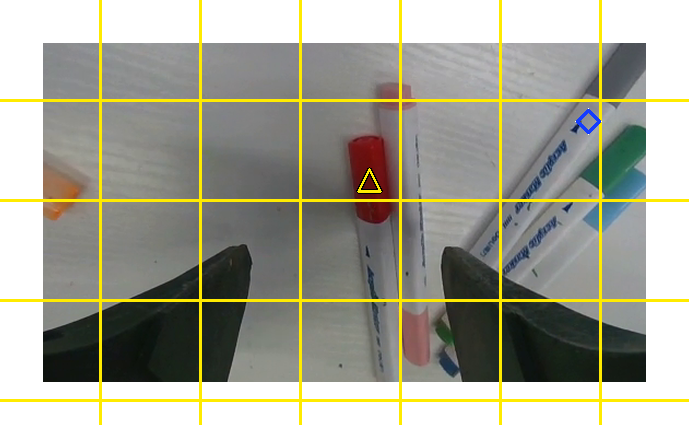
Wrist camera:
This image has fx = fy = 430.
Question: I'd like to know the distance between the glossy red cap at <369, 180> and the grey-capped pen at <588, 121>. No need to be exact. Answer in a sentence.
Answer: The glossy red cap at <369, 180> and the grey-capped pen at <588, 121> are 9 cm apart.

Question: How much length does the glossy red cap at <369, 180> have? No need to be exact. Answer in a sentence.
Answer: In real life, the glossy red cap at <369, 180> is about 3 cm long.

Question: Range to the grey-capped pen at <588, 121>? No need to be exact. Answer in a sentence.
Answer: Relative to the camera, the grey-capped pen at <588, 121> sits at a depth of 16 cm.

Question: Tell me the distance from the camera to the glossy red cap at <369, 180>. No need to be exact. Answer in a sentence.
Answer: The estimated depth of the glossy red cap at <369, 180> from the camera is 15 cm.

